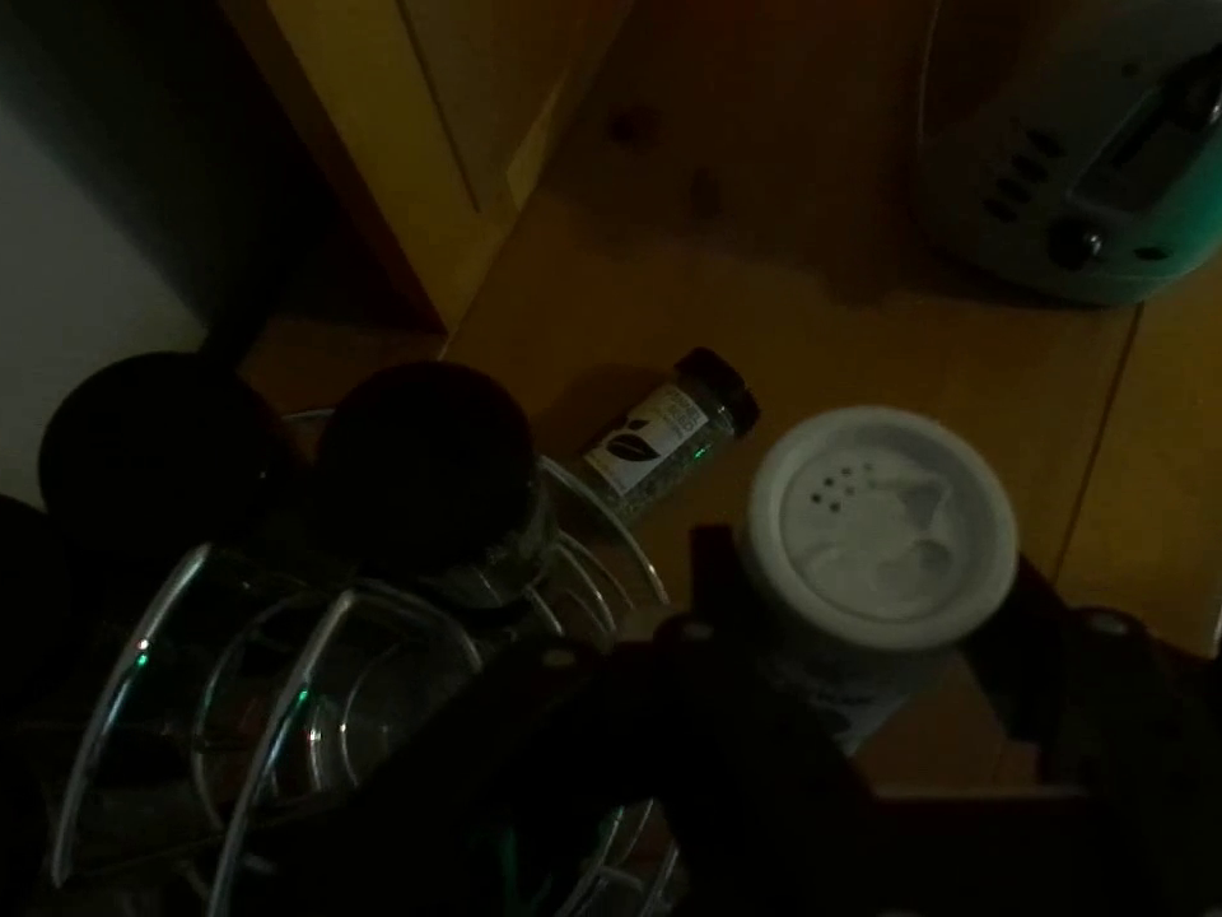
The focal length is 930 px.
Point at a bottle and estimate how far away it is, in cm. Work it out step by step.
Location: (693, 418)
Opposite edges: (601, 500), (738, 373)
Apparent size = √((738 - 601)² + (500 - 373)²) = 187 px
Physical size ≈ 8.3 cm
Depth = focal length × physical size / apparent size = 930 × 8.3 / 187 = 41.3 cm
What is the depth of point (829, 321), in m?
0.47
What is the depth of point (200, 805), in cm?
23.3
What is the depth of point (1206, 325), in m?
0.48
